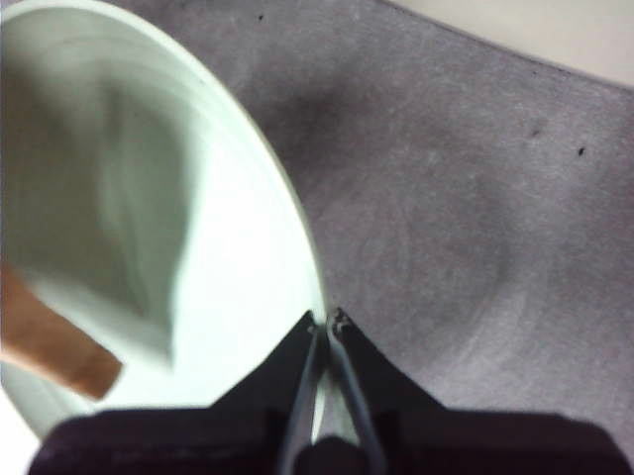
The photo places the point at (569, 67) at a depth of 23.1 cm.
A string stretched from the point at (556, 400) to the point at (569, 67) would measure 17.0 cm.
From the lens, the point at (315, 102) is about 28.2 cm away.
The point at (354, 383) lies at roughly 8.9 cm from the camera.
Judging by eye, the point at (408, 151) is 26.1 cm from the camera.
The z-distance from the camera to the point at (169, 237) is 17.1 cm.
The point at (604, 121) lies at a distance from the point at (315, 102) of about 16.1 cm.
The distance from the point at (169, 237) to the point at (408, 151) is 15.0 cm.
